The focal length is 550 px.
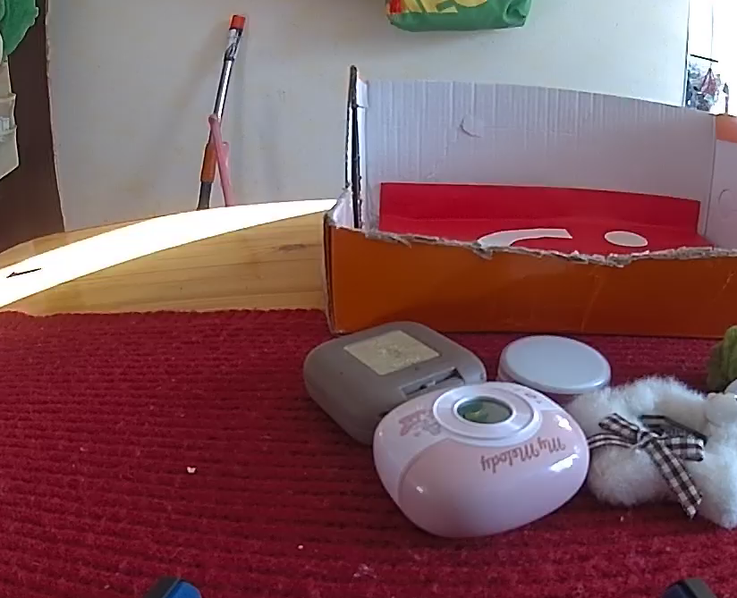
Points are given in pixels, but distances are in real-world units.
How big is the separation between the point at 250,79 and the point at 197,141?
22.5cm

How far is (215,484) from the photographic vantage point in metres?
0.144

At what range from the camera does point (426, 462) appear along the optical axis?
11.7 centimetres

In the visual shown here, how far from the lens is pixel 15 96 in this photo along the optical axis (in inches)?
52.35

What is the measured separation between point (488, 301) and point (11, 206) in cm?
165.2

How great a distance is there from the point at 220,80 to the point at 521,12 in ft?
2.534

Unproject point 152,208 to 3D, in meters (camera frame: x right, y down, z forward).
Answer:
(-0.627, -0.287, 1.509)

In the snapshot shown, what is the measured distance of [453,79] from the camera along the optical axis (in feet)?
4.321

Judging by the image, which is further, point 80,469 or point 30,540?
point 80,469

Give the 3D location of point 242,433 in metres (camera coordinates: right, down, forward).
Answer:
(-0.040, 0.041, 0.167)

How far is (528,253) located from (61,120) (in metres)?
1.712

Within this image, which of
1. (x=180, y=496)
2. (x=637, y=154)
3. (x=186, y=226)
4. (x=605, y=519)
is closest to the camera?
(x=605, y=519)

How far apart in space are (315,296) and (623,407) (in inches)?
6.98

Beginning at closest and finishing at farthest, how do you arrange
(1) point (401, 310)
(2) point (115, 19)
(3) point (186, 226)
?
(1) point (401, 310)
(3) point (186, 226)
(2) point (115, 19)

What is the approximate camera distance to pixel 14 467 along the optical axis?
0.510 feet

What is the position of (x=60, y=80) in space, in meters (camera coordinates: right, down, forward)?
(-0.940, -0.720, 1.406)

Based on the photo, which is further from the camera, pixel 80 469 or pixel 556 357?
pixel 556 357

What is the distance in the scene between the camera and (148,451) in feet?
0.526

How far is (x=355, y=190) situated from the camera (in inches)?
12.43

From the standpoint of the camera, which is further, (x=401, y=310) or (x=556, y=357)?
(x=401, y=310)

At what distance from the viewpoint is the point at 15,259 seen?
0.481 meters

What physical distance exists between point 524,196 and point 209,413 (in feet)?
0.997

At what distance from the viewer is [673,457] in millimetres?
121
